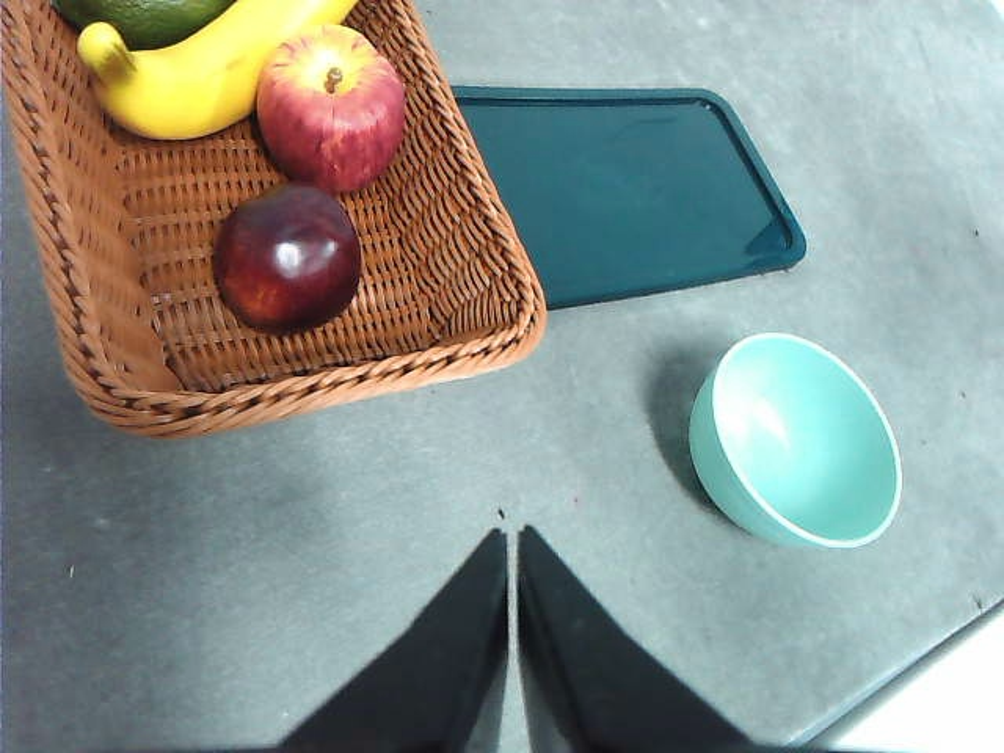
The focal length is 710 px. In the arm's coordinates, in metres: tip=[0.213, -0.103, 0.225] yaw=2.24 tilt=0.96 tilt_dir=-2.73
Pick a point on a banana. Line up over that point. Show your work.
Banana: pixel (185, 90)
Where the gripper would land: (346, 706)
Error right in the image ≈ -0.109 m
Error up in the image ≈ 0.238 m
Image right, in the arm's axes = (cos(yaw), sin(yaw)) = (cos(2.24), sin(2.24)) = (-0.620, 0.784)
Image up, in the arm's axes = (-sin(yaw), cos(yaw)) = (-0.784, -0.620)
Move = error right · image right + error up · image up = -0.109 · (-0.620, 0.784) + 0.238 · (-0.784, -0.620) = (-0.119, -0.233) m
New position = tip + move = (0.213, -0.103) + (-0.119, -0.233) = (0.094, -0.336) m
Length of the move = √((-0.119)² + (-0.233)²) = 0.262 m
Lined up before the move (within 0.02 m)? 0.262 ≥ 0.02, so no
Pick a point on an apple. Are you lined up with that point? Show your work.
Apple: pixel (330, 105)
Where the gripper would land: (346, 706)
Error right in the image ≈ -0.048 m
Error up in the image ≈ 0.236 m
Image right, in the arm's axes = (cos(yaw), sin(yaw)) = (cos(2.24), sin(2.24)) = (-0.620, 0.784)
Image up, in the arm's axes = (-sin(yaw), cos(yaw)) = (-0.784, -0.620)
Move = error right · image right + error up · image up = -0.048 · (-0.620, 0.784) + 0.236 · (-0.784, -0.620) = (-0.155, -0.184) m
New position = tip + move = (0.213, -0.103) + (-0.155, -0.184) = (0.058, -0.287) m
Length of the move = √((-0.155)² + (-0.184)²) = 0.241 m
Lined up (within 0.02 m)? 0.241 ≥ 0.02, so no
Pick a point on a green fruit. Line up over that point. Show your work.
Green fruit: pixel (162, 27)
Where the gripper would land: (346, 706)
Error right in the image ≈ -0.130 m
Error up in the image ≈ 0.287 m
Image right, in the arm's axes = (cos(yaw), sin(yaw)) = (cos(2.24), sin(2.24)) = (-0.620, 0.784)
Image up, in the arm's axes = (-sin(yaw), cos(yaw)) = (-0.784, -0.620)
Move = error right · image right + error up · image up = -0.130 · (-0.620, 0.784) + 0.287 · (-0.784, -0.620) = (-0.144, -0.280) m
New position = tip + move = (0.213, -0.103) + (-0.144, -0.280) = (0.069, -0.383) m
Length of the move = √((-0.144)² + (-0.280)²) = 0.315 m
Lined up before the move (within 0.02 m)? 0.315 ≥ 0.02, so no
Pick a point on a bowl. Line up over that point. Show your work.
Bowl: pixel (793, 443)
Where the gripper would land: (346, 706)
Error right in the image ≈ 0.257 m
Error up in the image ≈ 0.157 m
Image right, in the arm's axes = (cos(yaw), sin(yaw)) = (cos(2.24), sin(2.24)) = (-0.620, 0.784)
Image up, in the arm's axes = (-sin(yaw), cos(yaw)) = (-0.784, -0.620)
Move = error right · image right + error up · image up = 0.257 · (-0.620, 0.784) + 0.157 · (-0.784, -0.620) = (-0.282, 0.104) m
New position = tip + move = (0.213, -0.103) + (-0.282, 0.104) = (-0.069, 0.001) m
Length of the move = √((-0.282)² + 0.104²) = 0.301 m
Lined up before the move (within 0.02 m)? 0.301 ≥ 0.02, so no
